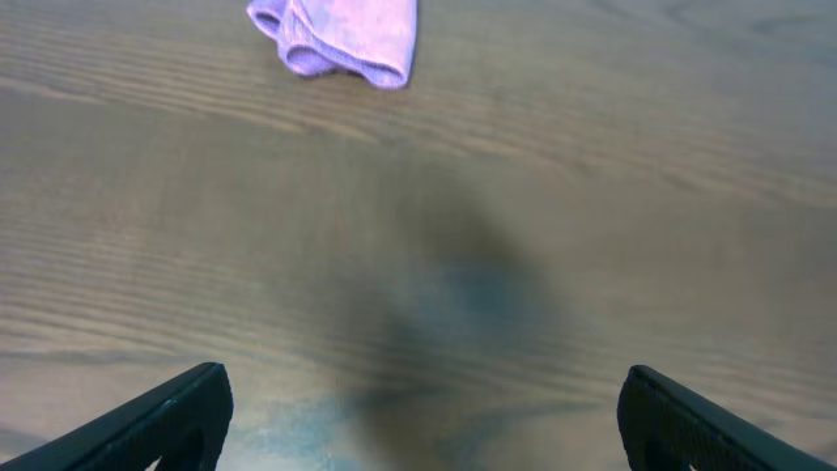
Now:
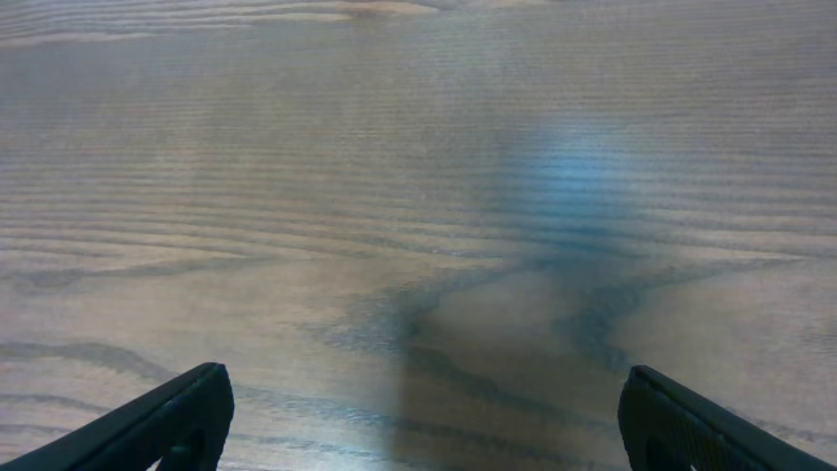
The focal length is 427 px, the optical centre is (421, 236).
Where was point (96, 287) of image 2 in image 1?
[11, 369]
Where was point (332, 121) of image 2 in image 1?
[275, 231]
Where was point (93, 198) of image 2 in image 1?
[18, 271]
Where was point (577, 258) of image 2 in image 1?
[461, 387]
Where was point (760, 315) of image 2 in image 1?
[582, 446]
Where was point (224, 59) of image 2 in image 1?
[177, 147]
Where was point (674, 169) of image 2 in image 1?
[541, 320]
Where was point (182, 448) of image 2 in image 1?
on the gripper
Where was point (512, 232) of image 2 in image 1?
[414, 358]
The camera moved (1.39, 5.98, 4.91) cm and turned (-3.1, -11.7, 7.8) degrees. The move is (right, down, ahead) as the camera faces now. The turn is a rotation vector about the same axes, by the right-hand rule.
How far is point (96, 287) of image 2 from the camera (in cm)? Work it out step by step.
Match in image 1: (11, 369)
Lens distortion: small
Without the rotation = (11, 369) rotated by (3.1, 11.7, -7.8) degrees = (173, 367)
Shift in y = 367 - 287 = 80 px
Pixels from centre = 367 - 236 = 131 px
Depth = (focal length * move down - pixels from centre * move ahead) / shift = (427 * 5.98 - 131 * 4.91) / 80 = (2553.46 - 643.21) / 80 = 1910.25 / 80 = 23.9 cm
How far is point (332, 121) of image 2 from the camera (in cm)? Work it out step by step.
Match in image 1: (275, 231)
Lens distortion: small
Without the rotation = (275, 231) rotated by (3.1, 11.7, -7.8) degrees = (366, 222)
Shift in y = 222 - 121 = 101 px
Pixels from centre = 222 - 236 = -14 px
Depth = (focal length * move down - pixels from centre * move ahead) / shift = (427 * 5.98 - (-14) * 4.91) / 101 = (2553.46 - (-68.74)) / 101 = 2622.2 / 101 = 26.0 cm
